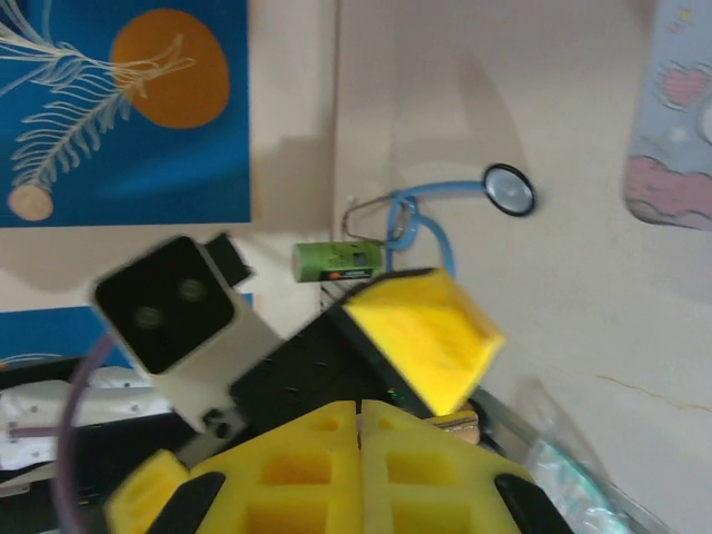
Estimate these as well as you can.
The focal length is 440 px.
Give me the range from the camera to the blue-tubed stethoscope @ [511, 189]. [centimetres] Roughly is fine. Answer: 32 centimetres.
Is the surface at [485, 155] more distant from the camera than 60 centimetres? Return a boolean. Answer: False
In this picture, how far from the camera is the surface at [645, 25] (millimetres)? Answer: 236 millimetres.
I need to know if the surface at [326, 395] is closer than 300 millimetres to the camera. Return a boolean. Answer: True
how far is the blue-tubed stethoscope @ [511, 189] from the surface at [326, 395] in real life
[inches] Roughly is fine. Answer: 9 inches.
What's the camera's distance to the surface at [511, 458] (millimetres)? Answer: 360 millimetres.
